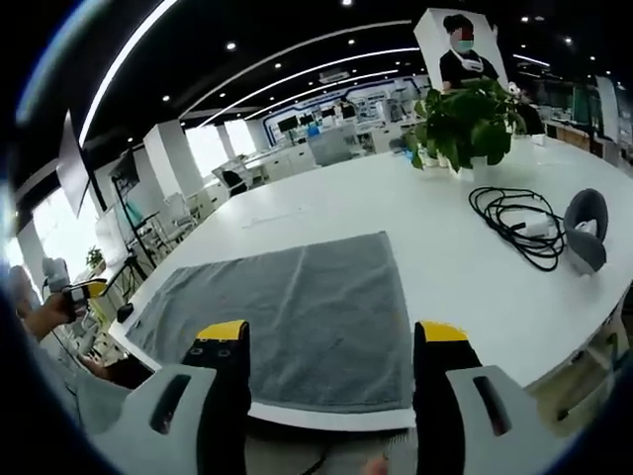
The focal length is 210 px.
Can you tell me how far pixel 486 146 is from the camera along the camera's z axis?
1.140 ft

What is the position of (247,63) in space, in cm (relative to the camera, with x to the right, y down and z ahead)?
(-172.9, -365.9, 321.6)

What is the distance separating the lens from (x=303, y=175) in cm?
115.7

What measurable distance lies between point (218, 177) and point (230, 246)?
2446 mm

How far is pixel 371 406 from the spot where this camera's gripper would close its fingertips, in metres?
0.139

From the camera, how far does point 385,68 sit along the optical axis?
5.079m

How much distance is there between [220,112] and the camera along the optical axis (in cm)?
508.3

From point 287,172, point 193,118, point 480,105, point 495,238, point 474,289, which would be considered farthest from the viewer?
point 193,118

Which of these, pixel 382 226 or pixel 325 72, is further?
pixel 325 72

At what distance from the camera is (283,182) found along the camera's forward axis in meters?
1.161

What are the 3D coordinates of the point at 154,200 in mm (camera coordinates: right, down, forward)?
(-4081, -736, 3666)

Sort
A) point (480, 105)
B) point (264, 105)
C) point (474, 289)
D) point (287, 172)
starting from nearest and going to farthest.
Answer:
point (474, 289)
point (480, 105)
point (287, 172)
point (264, 105)

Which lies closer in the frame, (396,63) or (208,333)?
(208,333)

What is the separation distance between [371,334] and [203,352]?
22.3cm

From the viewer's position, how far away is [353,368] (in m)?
0.208

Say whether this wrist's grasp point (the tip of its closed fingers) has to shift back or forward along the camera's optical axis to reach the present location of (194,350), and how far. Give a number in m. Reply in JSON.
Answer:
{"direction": "back", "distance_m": 0.060}

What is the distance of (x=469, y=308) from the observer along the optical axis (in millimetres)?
218

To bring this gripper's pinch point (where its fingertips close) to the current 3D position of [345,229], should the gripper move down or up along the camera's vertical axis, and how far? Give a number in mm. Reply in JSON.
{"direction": "up", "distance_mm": 61}

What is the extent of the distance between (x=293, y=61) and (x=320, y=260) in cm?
565.6

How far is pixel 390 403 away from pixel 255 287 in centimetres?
33.0

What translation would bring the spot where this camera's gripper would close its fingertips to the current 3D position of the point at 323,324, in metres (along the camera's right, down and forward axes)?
(-0.016, 0.078, 0.153)

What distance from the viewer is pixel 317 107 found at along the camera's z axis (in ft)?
19.246

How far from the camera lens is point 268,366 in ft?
0.771

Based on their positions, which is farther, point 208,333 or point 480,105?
point 480,105

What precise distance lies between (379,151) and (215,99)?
4.922 m

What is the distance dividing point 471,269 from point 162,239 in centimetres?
345.5

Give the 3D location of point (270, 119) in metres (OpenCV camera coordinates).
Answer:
(-1.868, -3.712, 6.030)
